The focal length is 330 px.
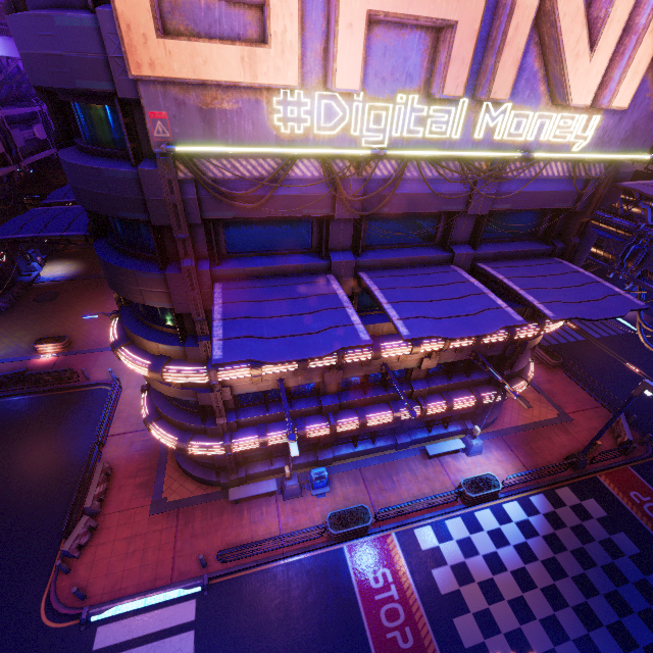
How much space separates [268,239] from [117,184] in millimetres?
4505

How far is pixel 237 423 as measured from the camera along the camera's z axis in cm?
1543

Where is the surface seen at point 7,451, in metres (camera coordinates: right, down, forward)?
(-18.83, 7.38, 19.28)

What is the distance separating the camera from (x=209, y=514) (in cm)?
1686

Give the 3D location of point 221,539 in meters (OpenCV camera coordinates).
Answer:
(-5.12, 10.42, 15.99)

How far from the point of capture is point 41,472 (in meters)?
18.4

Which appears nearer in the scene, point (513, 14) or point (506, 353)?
point (513, 14)

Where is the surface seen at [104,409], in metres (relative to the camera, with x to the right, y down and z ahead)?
(-13.77, 5.16, 20.27)

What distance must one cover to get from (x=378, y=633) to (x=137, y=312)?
16572mm

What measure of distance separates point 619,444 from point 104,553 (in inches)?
1198

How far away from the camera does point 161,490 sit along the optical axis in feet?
58.1

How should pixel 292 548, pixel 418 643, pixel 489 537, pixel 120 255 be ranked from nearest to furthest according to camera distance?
pixel 120 255 → pixel 418 643 → pixel 292 548 → pixel 489 537

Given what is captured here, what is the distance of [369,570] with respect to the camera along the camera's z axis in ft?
50.6

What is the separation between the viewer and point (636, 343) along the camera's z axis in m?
31.5

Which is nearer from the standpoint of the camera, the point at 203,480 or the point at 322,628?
the point at 322,628

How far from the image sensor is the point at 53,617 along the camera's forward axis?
13.5 m

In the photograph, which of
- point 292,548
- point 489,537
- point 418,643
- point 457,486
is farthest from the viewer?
point 457,486

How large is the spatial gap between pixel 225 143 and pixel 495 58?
6.76m

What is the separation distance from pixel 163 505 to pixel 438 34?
21.8 metres

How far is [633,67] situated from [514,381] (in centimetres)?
1496

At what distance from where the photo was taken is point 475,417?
21.0 meters

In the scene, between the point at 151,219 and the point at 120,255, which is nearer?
the point at 151,219

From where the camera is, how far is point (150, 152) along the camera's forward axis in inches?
344
